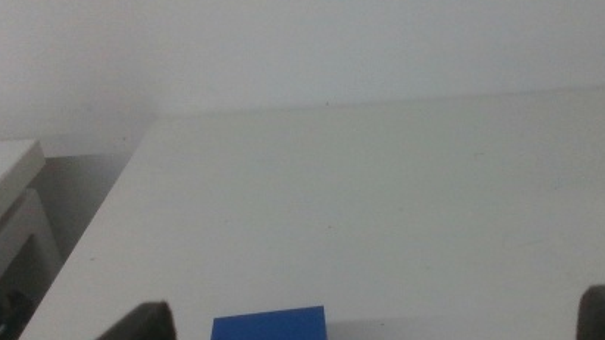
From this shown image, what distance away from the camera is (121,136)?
69.5 centimetres

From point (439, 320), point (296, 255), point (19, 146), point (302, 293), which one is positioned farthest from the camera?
point (19, 146)

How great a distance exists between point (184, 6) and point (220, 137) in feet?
0.404

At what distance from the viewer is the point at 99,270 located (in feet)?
1.505

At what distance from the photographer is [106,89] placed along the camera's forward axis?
67.1 cm

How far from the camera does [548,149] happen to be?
1.755 ft

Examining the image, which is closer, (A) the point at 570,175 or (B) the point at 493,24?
(A) the point at 570,175

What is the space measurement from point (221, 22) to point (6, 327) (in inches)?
12.28

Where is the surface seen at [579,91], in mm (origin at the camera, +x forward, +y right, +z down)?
(629, 268, -76)

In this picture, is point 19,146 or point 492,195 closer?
point 492,195

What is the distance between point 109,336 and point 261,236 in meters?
0.366

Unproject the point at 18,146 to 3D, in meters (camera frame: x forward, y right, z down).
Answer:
(0.648, -0.262, -0.022)

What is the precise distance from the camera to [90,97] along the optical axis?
67.7 cm

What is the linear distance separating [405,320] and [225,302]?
0.111 m

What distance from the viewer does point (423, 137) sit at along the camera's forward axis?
58.2 centimetres

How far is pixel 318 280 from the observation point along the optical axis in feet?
1.368

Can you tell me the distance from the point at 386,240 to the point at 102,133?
368 millimetres

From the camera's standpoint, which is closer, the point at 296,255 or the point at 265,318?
the point at 265,318

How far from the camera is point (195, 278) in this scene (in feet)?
1.428

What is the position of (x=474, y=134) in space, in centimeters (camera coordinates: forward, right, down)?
(57.3, 15.0, -3.1)

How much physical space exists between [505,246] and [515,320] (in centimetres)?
7.2

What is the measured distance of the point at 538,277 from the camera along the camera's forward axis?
0.390 meters

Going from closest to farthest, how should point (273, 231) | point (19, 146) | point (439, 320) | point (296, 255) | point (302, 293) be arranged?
point (439, 320)
point (302, 293)
point (296, 255)
point (273, 231)
point (19, 146)
